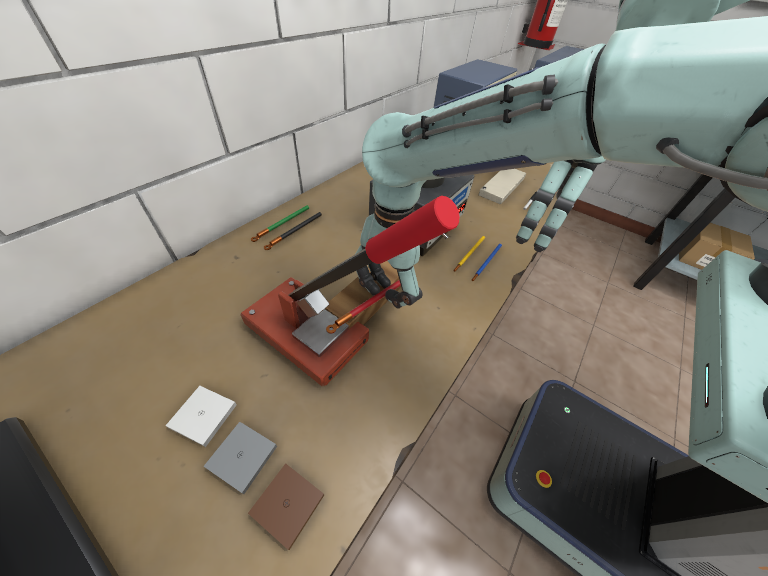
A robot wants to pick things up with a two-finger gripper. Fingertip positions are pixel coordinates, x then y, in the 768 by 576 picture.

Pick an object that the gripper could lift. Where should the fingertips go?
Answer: [[179, 441], [223, 392]]

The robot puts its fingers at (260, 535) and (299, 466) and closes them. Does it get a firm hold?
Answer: Yes

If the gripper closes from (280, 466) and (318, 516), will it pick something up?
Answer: Yes

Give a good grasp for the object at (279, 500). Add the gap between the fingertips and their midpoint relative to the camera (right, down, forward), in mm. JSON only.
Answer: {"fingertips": [[264, 484], [312, 525]], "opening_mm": 90, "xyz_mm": [-135, 304, 442]}

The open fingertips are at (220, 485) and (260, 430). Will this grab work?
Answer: Yes

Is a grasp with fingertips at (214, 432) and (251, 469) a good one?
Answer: No

